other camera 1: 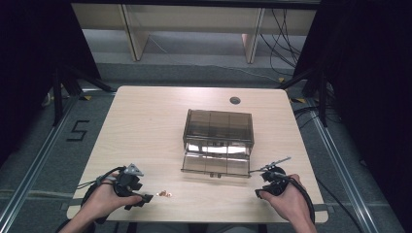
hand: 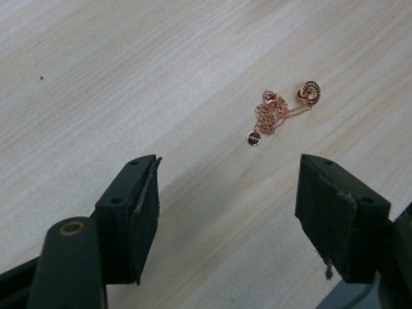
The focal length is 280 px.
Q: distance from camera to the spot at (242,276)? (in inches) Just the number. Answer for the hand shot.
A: 5.1
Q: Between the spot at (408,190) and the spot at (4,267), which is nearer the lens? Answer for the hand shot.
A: spot at (4,267)
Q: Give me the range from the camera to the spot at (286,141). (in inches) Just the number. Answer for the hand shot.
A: 5.6
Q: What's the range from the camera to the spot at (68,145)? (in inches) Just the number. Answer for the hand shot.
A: 5.1
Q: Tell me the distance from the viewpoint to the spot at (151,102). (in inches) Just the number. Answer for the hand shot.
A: 5.4
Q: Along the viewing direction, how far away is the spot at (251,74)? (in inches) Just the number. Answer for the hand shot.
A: 5.8
